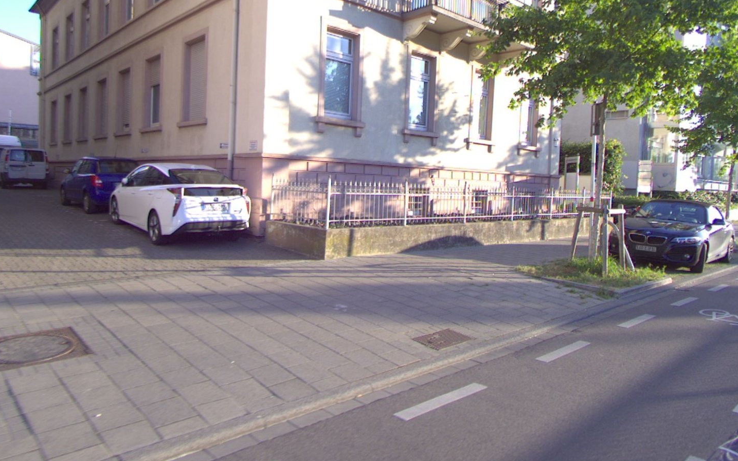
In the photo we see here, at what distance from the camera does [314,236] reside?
30.2 ft

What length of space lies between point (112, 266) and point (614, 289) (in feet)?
24.4

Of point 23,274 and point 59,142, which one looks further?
point 59,142

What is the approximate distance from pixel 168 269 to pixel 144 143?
951 centimetres

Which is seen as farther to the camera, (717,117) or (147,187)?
(717,117)

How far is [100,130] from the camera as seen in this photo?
19.0 m

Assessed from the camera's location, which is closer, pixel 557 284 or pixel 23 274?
pixel 23 274

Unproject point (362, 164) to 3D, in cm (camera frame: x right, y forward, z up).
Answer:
(-18, 1224, 154)

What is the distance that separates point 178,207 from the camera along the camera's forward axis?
882cm

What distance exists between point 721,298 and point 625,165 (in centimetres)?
1873

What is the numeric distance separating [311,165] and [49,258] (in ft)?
18.0

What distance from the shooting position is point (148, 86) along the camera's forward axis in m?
15.1

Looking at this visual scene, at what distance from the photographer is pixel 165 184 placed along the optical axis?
905 cm

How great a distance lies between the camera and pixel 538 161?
18093mm

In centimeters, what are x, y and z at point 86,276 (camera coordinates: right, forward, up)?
(-373, 652, -59)

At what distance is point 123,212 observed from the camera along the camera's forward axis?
10776 mm

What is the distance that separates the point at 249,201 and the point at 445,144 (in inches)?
272

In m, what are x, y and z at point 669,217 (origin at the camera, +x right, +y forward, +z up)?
(6.57, 11.87, 0.31)

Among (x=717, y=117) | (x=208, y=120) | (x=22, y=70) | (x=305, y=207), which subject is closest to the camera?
(x=305, y=207)

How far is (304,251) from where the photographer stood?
30.9 feet

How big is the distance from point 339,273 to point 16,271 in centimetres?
443

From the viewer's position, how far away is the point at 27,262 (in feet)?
23.1

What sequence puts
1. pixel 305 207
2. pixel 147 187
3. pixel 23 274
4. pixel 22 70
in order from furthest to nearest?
pixel 22 70 > pixel 305 207 > pixel 147 187 > pixel 23 274
